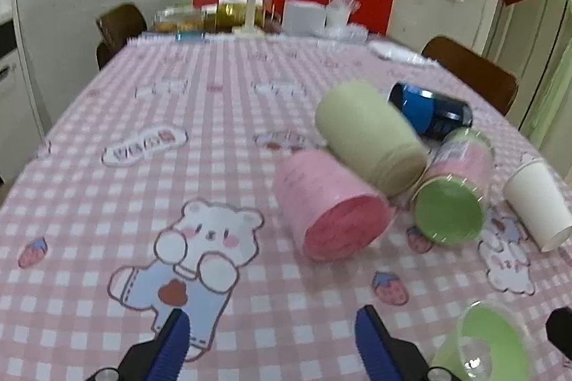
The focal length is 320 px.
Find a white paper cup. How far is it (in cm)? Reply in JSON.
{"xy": [530, 190], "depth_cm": 26.4}
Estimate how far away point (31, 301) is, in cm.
17.9
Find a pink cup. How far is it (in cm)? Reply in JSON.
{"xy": [333, 213], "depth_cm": 19.8}
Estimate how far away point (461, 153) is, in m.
0.245
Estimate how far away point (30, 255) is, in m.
0.204
